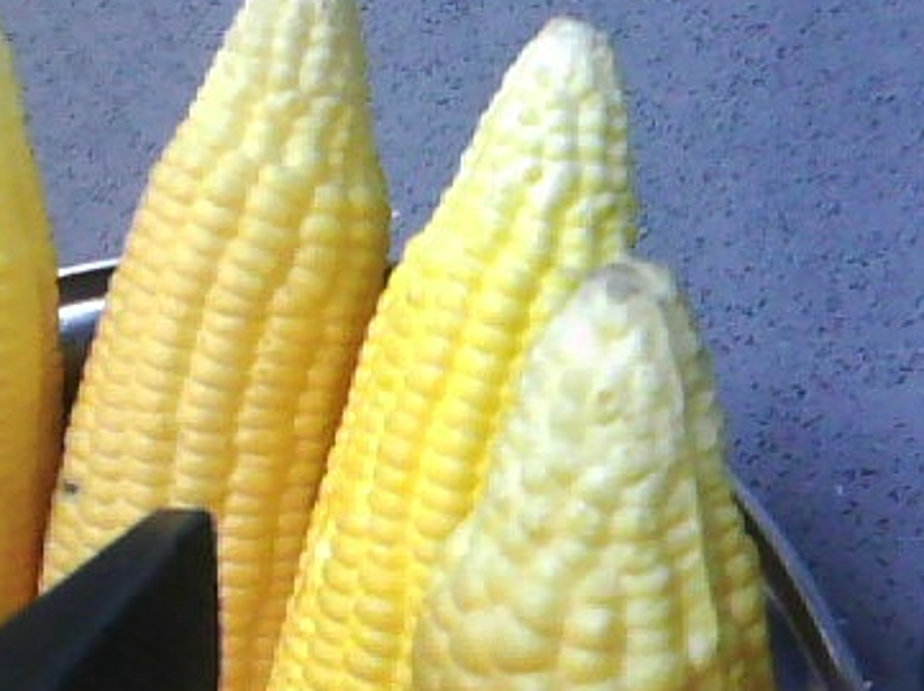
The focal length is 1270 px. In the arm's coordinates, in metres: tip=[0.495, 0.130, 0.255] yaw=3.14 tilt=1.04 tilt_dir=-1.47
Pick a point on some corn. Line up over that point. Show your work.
Corn: at (538, 213)
Spot straight below the gripper: (602, 642)
Gap right in the picture ≈ -0.009 m
Gap up in the picture ≈ 0.064 m
Picture right, in the arm's axes = (cos(yaw), sin(yaw)) = (cos(3.14), sin(3.14)) = (-1.000, 0.002)
Picture up, in the arm's axes = (-sin(yaw), cos(yaw)) = (-0.002, -1.000)
Move = gap right × picture right + gap up × picture up = -0.009 × (-1.000, 0.002) + 0.064 × (-0.002, -1.000) = (0.009, -0.064) m
Target = tip + move = (0.495, 0.130) + (0.009, -0.064) = (0.504, 0.066) m
Distance to move = √(0.009² + (-0.064)²) = 0.065 m
Lined up before moving (within 0.02 m)? 0.065 ≥ 0.02, so no
